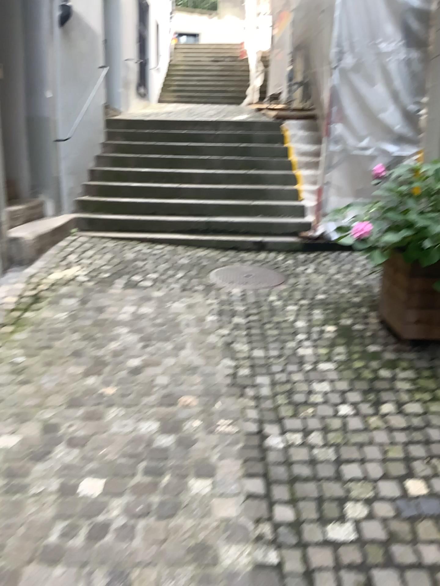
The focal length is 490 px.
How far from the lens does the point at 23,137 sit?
12.3 ft

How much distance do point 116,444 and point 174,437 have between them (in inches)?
10.1

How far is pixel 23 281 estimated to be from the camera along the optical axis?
3873 millimetres

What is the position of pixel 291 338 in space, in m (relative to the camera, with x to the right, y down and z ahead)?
(0.47, 0.34, 3.22)

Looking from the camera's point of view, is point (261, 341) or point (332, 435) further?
point (261, 341)

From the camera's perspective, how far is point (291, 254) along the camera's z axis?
4.89 m

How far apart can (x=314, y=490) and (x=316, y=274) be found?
2589 millimetres

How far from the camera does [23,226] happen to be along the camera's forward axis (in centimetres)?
412

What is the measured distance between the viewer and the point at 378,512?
5.97ft

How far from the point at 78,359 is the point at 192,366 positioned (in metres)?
0.68

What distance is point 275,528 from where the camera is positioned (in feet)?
5.86

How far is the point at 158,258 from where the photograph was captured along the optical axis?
4594 millimetres

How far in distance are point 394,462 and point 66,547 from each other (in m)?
1.32

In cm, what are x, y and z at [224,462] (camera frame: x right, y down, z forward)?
(2, 75, 209)

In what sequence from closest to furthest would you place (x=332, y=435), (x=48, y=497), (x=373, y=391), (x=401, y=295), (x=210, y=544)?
1. (x=210, y=544)
2. (x=48, y=497)
3. (x=332, y=435)
4. (x=373, y=391)
5. (x=401, y=295)

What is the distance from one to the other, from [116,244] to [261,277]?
151cm

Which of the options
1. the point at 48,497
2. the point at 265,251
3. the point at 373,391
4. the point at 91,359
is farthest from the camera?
the point at 265,251

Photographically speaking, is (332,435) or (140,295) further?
(140,295)

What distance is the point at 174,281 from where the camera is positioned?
4113 millimetres

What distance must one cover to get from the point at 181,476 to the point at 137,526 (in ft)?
0.96

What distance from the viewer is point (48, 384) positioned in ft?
8.63

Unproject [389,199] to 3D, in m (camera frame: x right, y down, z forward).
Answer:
(0.96, -0.49, 2.76)
